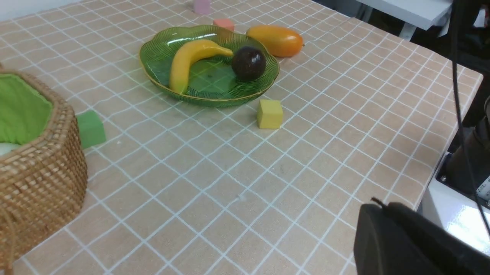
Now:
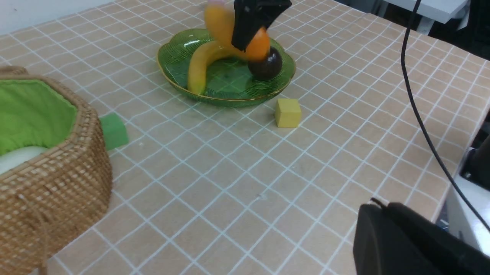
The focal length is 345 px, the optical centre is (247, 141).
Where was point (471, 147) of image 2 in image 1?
[448, 152]
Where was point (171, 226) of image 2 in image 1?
[147, 226]
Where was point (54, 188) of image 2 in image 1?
[24, 187]
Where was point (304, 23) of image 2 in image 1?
[289, 25]
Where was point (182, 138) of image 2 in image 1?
[162, 137]
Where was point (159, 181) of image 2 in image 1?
[136, 181]
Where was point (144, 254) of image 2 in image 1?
[118, 255]
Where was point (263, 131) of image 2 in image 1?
[244, 132]
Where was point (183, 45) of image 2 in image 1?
[167, 43]
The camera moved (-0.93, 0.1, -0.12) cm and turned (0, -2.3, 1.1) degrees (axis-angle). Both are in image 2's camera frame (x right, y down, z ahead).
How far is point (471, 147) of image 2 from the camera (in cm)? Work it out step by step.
Same point in image 1: (448, 152)
Lens distortion: small
With the camera's turn undone = (448, 152) rotated by (0, 2.3, -1.1) degrees = (467, 148)
Parallax in x = 467 - 471 = -4 px, too small to triangulate
Depth by eye ≈ 60.6 cm
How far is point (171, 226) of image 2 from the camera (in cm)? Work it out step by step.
Same point in image 1: (147, 226)
Lens distortion: small
With the camera's turn undone = (147, 226) rotated by (0, 2.3, -1.1) degrees = (163, 227)
Parallax in x = 163 - 171 = -8 px, too small to triangulate
Depth by eye ≈ 42.3 cm
